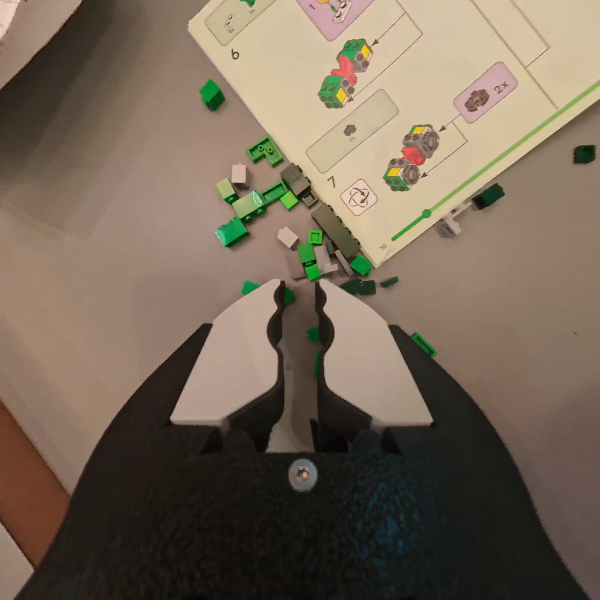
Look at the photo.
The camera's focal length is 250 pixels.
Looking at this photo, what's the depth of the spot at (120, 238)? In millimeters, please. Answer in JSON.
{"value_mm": 158}

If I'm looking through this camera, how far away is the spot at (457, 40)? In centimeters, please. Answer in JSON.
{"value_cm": 13.1}

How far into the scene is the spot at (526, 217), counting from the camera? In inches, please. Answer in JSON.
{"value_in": 5.4}

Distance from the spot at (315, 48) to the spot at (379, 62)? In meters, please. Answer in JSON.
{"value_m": 0.037}

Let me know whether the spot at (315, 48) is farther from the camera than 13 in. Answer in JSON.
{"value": false}

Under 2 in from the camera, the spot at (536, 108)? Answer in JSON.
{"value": false}

